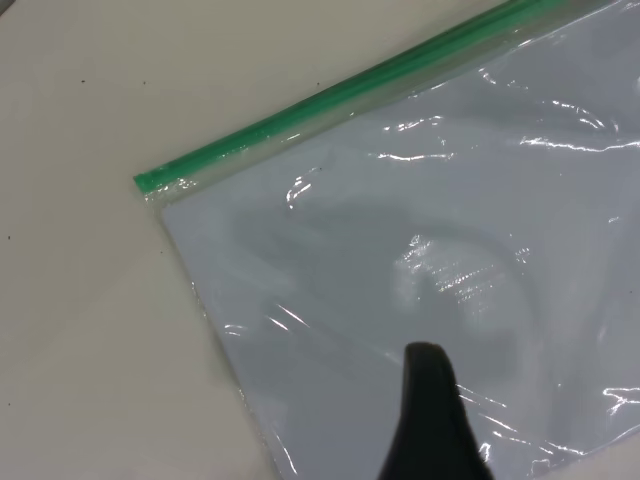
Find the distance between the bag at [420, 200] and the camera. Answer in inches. About 13.1 inches.
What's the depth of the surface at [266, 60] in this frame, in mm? It's 335 millimeters away.
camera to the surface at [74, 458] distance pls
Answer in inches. Approximately 13.2 inches.
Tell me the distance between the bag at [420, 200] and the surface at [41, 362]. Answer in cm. ~22.4 centimeters
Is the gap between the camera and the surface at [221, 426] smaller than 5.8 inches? No
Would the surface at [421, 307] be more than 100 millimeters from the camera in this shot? Yes
